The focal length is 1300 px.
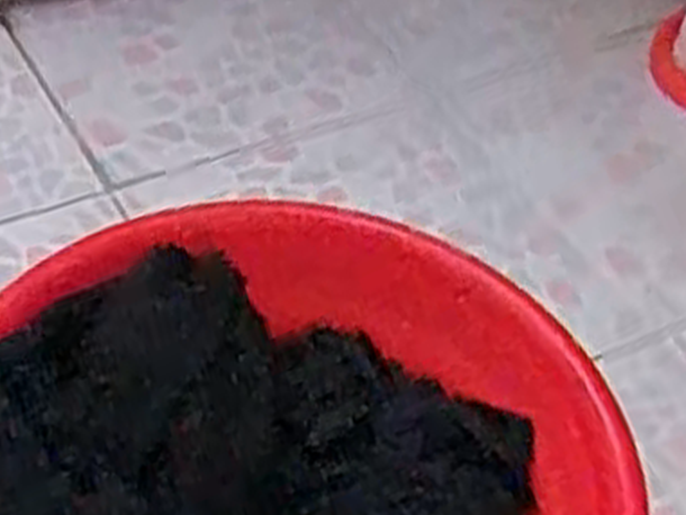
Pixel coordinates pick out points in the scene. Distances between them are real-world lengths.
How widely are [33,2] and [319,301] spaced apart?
0.49 metres

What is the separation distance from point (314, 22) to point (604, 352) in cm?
40.8

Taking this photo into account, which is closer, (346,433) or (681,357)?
(346,433)

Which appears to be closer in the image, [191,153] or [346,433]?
[346,433]

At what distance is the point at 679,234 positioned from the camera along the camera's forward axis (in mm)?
1014

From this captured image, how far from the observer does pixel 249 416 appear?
0.72 metres

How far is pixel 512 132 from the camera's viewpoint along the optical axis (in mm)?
1091

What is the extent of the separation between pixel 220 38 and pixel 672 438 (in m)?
0.50

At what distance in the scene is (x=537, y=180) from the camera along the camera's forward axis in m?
1.05

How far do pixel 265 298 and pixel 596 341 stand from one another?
0.25m

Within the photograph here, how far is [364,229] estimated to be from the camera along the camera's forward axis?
2.634 feet

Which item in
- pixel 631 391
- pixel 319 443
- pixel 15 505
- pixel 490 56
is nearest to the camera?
pixel 15 505

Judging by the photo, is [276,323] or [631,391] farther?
[631,391]

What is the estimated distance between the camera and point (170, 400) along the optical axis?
700mm

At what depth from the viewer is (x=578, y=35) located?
119.5cm

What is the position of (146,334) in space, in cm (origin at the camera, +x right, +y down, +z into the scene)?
(-10.8, 4.2, 71.5)

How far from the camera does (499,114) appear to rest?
1104 mm

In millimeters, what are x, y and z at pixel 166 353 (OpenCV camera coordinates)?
(-97, 53, 712)

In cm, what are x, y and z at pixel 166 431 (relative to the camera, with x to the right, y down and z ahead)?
(-9.4, 9.2, 68.9)

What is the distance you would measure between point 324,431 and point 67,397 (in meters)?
0.15

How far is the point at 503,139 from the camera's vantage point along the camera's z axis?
1086 mm

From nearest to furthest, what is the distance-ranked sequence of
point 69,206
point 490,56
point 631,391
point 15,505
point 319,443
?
1. point 15,505
2. point 319,443
3. point 631,391
4. point 69,206
5. point 490,56

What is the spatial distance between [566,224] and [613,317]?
0.11 m
